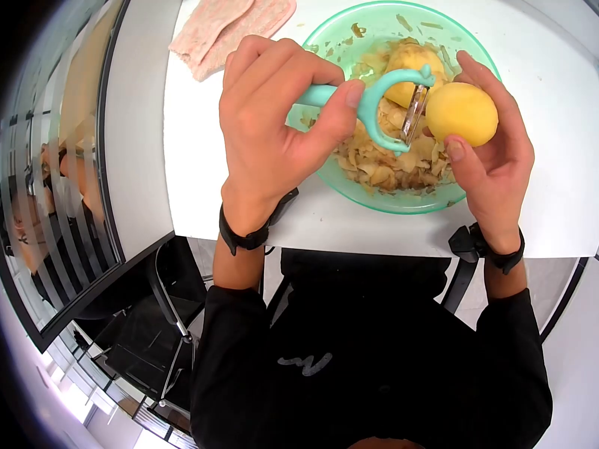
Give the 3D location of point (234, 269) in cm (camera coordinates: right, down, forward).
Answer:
(-9.1, 6.2, 30.6)

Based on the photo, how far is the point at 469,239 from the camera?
0.692 feet

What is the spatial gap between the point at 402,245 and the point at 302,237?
14.6 centimetres

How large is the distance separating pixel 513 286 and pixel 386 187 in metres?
0.248

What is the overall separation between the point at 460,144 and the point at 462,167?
0.015 m

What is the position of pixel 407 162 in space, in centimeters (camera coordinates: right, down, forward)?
(11.4, -6.7, 22.1)

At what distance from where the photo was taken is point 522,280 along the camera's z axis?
213 mm

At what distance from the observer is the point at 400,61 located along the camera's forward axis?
17.5 cm

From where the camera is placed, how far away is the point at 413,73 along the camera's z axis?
0.323 feet

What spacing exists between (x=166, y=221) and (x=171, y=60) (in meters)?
0.285

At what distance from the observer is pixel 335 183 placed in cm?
22.2

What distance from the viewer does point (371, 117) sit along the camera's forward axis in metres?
0.130

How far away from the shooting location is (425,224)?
0.284 m

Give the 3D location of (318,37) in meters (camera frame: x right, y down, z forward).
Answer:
(0.010, -0.179, 0.166)

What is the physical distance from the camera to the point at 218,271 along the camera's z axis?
0.323 m

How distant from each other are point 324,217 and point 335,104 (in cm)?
20.9

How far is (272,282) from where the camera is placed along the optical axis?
49.49 inches

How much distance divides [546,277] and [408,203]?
167.9cm
